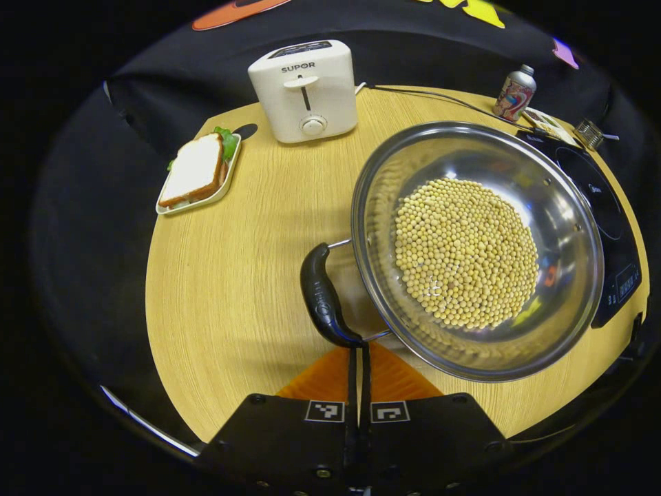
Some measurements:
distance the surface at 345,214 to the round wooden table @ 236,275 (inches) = 5.5
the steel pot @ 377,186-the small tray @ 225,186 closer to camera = steel pot
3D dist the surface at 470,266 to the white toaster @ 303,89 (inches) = 11.0
